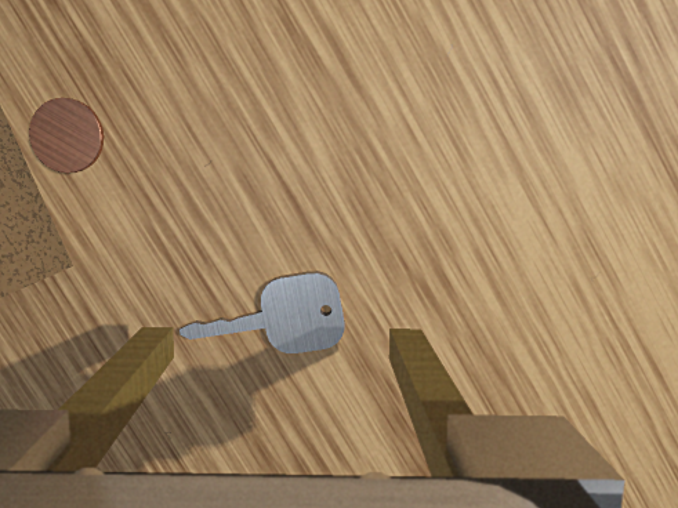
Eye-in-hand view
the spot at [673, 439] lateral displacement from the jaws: right by 13.5 cm
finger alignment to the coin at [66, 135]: left by 7.6 cm, up by 6.0 cm
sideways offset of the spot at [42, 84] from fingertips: left by 8.4 cm
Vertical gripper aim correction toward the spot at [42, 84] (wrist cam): up
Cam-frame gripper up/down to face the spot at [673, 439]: down
